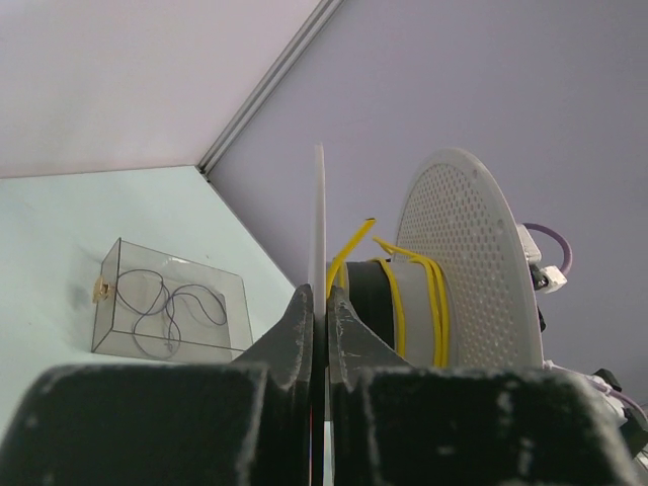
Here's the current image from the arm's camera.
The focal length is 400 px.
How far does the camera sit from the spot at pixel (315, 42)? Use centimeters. 86.3
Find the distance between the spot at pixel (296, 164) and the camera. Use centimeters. 94.7
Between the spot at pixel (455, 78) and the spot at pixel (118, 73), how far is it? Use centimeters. 60.0
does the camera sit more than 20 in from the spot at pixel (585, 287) yep
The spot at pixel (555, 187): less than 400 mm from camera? nope
